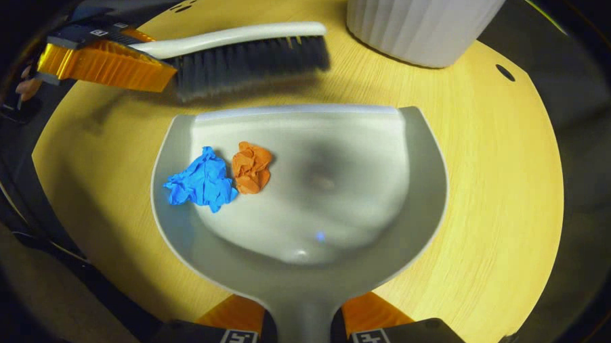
Between the surface at (273, 272) and the dustpan at (302, 205), the one that comes first in depth is the surface at (273, 272).
As the crow flies, the dustpan at (302, 205) to the surface at (273, 272) is 6.3 centimeters.
Of the surface at (442, 79) and the surface at (393, 257), the camera is closer to the surface at (393, 257).
The surface at (387, 111) sits 17.7 centimeters from the camera.
In this photo, of the surface at (259, 166) and the surface at (448, 138), the more distant one is the surface at (448, 138).
From where the picture was taken, the surface at (336, 78) is about 22.9 centimeters away.
Taking depth into account, the surface at (448, 138) and the surface at (259, 166) are 20.1 centimeters apart.
